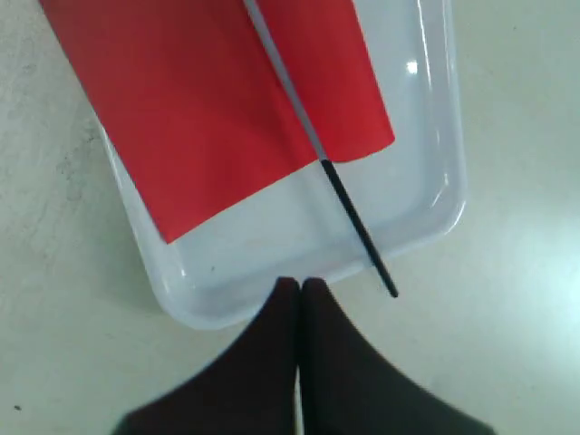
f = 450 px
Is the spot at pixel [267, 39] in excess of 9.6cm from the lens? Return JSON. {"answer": true}
